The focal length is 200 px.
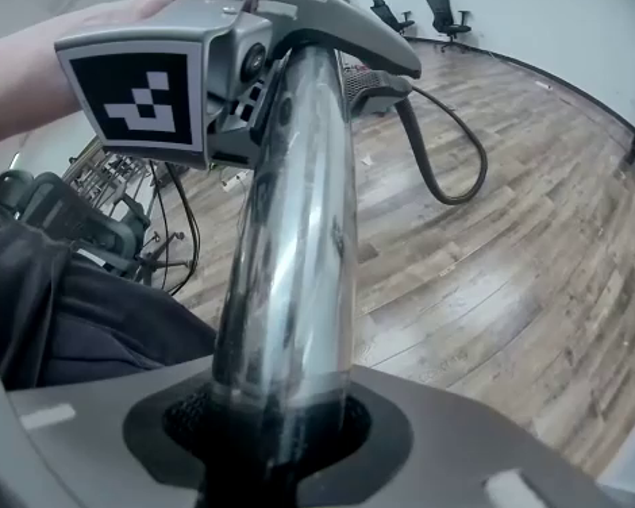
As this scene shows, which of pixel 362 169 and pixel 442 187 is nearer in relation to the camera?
pixel 442 187

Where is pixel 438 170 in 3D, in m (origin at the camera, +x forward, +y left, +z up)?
(1.154, -0.739, 0.490)

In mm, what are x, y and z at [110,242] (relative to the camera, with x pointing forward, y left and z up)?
(737, 1064, 69)

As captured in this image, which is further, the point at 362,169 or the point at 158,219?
the point at 158,219

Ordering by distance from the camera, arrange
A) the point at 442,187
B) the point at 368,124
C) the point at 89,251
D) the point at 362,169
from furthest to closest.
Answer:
1. the point at 368,124
2. the point at 362,169
3. the point at 442,187
4. the point at 89,251

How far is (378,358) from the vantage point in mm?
744

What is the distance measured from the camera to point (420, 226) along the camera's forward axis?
1001mm

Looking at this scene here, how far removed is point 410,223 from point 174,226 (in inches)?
71.31

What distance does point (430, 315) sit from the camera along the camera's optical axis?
78.2cm

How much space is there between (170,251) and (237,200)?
2.245 ft

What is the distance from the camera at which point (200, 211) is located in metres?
1.593

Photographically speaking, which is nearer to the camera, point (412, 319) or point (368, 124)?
point (412, 319)

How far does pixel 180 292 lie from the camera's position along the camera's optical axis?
3.816ft

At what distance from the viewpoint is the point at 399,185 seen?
1.167m

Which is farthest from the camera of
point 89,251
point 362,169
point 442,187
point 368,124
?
point 368,124

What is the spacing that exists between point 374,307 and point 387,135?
1.289 m

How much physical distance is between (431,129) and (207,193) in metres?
1.969

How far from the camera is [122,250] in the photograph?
2.553 feet

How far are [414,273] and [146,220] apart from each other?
4.876 feet

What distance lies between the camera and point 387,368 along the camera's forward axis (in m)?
0.718

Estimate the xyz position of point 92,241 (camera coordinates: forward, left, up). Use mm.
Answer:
(658, 1116, 75)

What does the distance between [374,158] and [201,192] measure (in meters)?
1.574

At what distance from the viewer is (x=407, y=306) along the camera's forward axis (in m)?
0.824
